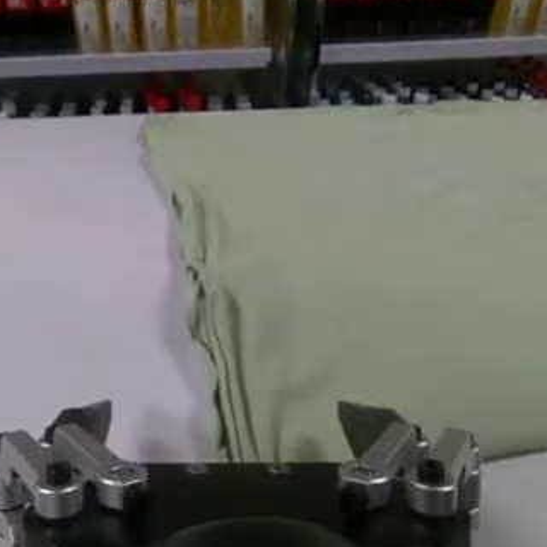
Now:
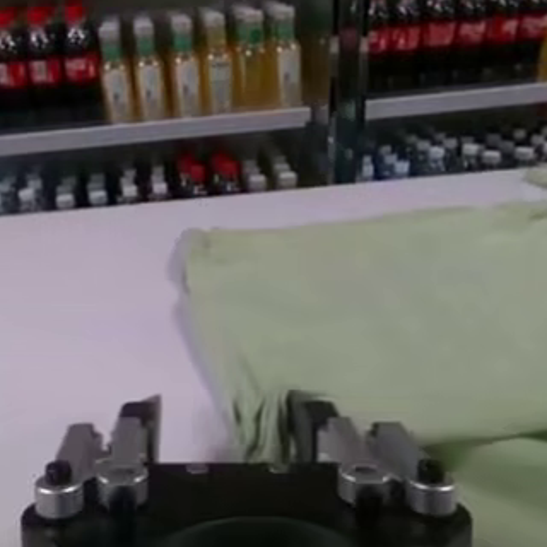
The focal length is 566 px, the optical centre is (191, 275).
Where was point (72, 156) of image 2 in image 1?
[45, 83]
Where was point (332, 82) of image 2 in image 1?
[292, 25]
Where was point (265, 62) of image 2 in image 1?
[230, 1]
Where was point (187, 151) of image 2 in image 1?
[156, 85]
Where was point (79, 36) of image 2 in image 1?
out of view
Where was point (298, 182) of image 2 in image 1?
hidden
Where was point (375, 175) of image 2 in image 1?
hidden
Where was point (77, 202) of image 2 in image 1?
hidden
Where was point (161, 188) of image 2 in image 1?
hidden
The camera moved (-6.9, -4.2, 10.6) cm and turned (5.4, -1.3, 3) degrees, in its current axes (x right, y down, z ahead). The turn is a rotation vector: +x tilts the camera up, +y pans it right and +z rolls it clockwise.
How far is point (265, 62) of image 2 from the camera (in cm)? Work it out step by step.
Same point in image 1: (230, 1)
Lens distortion: small
Without the rotation = (230, 1) rotated by (-5.4, 1.3, -3) degrees = (229, 62)
Parallax in x = 229 - 265 = -36 px
Pixels from centre = 229 - 191 = 38 px
Depth = (focal length * move right - pixels from centre * move ahead) / parallax = (566 * (-6.9) - 38 * 10.6) / (-36) = (-3905.4 - 402.8) / (-36) = -4308.2 / (-36) = 119.7 cm
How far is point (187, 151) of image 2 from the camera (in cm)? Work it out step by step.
Same point in image 1: (156, 85)
Lens distortion: small
Without the rotation = (156, 85) rotated by (-5.4, 1.3, -3) degrees = (161, 145)
Parallax in x = 161 - 187 = -26 px
Pixels from centre = 161 - 191 = -30 px
Depth = (focal length * move right - pixels from centre * move ahead) / parallax = (566 * (-6.9) - (-30) * 10.6) / (-26) = (-3905.4 - (-318)) / (-26) = -3587.4 / (-26) = 138.0 cm
